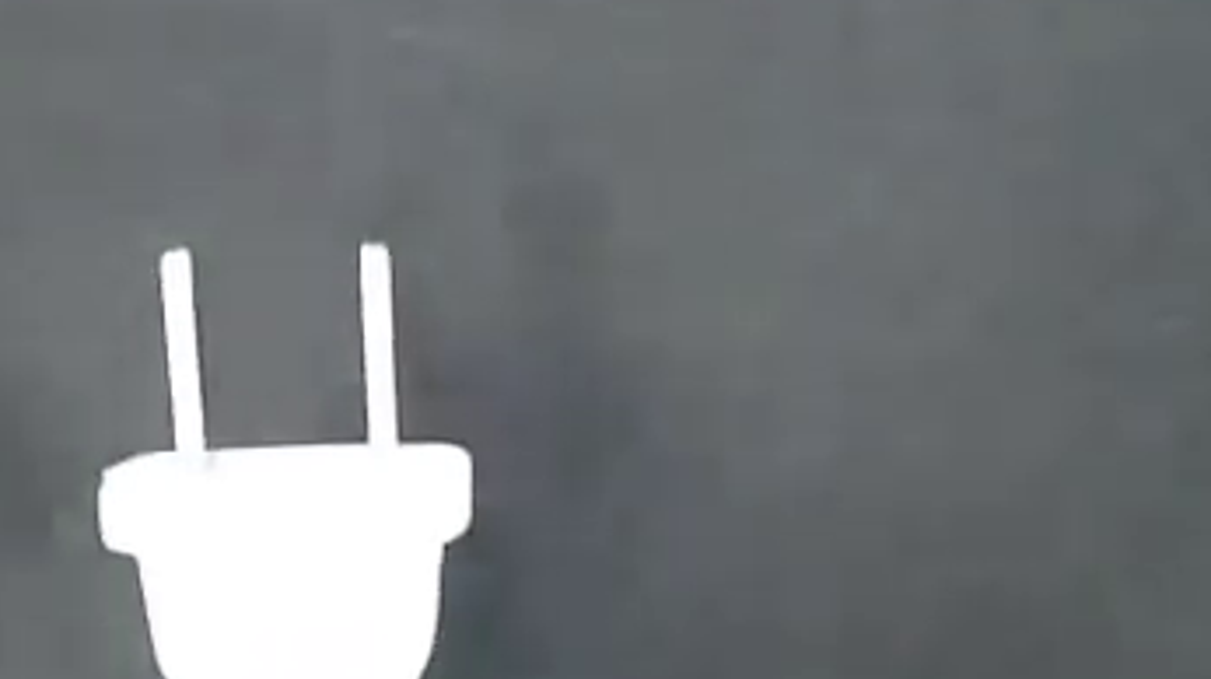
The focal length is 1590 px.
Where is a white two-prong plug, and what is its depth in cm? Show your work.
Position in the image: (292, 561)
Endpoints: (140, 570), (434, 635)
Size in the image = √((434 − 140)² + (635 − 570)²) = 301 px
Actual size ≈ 2.2 cm
Depth = focal length × actual size ÷ size in the image = 1590 × 2.2 ÷ 301 = 11.6 cm
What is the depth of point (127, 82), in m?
0.13
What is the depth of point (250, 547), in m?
0.11
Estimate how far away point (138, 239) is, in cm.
13.2
